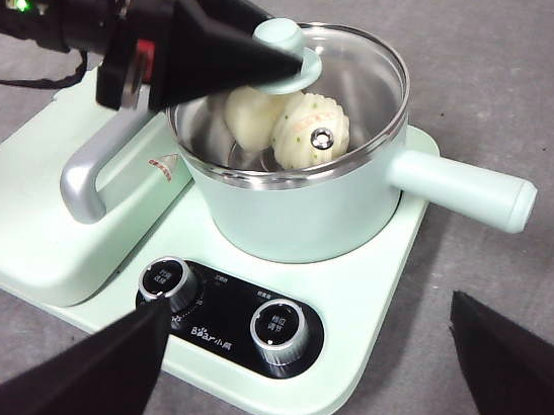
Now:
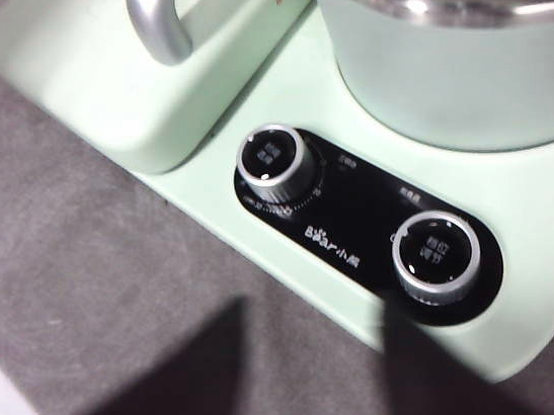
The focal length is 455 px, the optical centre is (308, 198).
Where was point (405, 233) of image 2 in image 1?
[258, 316]
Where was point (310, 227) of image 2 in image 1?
[195, 327]
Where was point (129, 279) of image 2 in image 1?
hidden
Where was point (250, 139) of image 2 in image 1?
[149, 268]
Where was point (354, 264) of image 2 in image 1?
[228, 348]
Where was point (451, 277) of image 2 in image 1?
[288, 339]
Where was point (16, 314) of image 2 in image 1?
out of view
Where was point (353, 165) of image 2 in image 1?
[225, 280]
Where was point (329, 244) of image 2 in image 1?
[209, 337]
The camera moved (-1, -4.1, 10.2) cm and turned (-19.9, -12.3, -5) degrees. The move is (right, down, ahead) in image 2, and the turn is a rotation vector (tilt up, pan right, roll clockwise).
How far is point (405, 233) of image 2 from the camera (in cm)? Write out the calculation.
Match in image 1: (258, 316)
Lens distortion: small
With the camera's turn undone = (258, 316) rotated by (19.9, 12.3, 5) degrees = (354, 154)
Disparity in y = 154 − 233 = -79 px
Pixels from centre = 154 − 198 = -44 px
Depth = (focal length × move down − pixels from centre × move ahead) / disparity = (455 × (-4.1) − (-44) × 10.2) / (-79) = (-1865.5 − (-448.8)) / (-79) = -1416.7 / (-79) = 17.9 cm
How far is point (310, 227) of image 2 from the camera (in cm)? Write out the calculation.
Match in image 1: (195, 327)
Lens distortion: small
With the camera's turn undone = (195, 327) rotated by (19.9, 12.3, 5) degrees = (294, 158)
Disparity in y = 158 − 227 = -69 px
Pixels from centre = 158 − 198 = -40 px
Depth = (focal length × move down − pixels from centre × move ahead) / disparity = (455 × (-4.1) − (-40) × 10.2) / (-69) = (-1865.5 − (-408)) / (-69) = -1457.5 / (-69) = 21.1 cm
